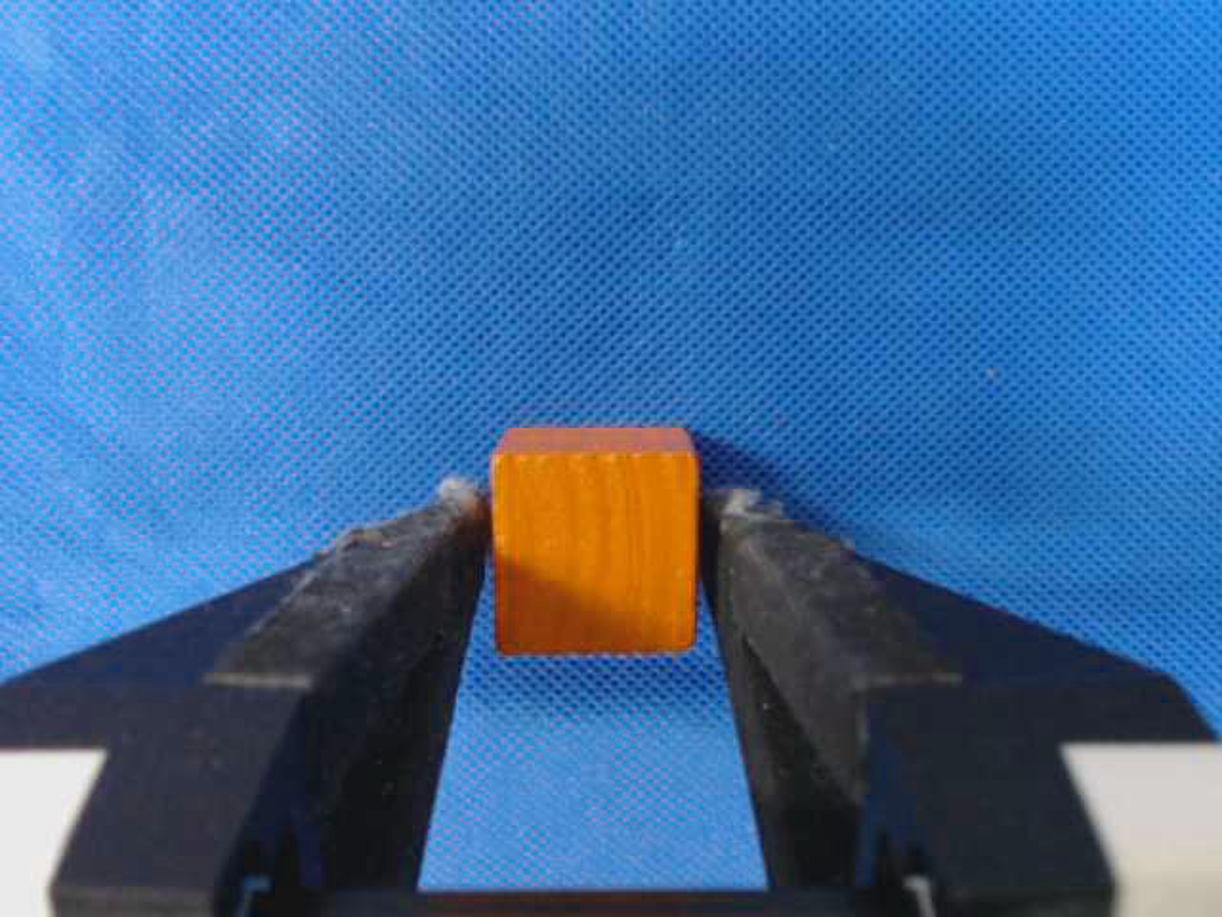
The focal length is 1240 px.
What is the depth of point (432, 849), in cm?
18.0
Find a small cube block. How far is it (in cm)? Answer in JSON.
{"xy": [594, 541], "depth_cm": 16.4}
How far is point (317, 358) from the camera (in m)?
0.169
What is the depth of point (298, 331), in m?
0.168
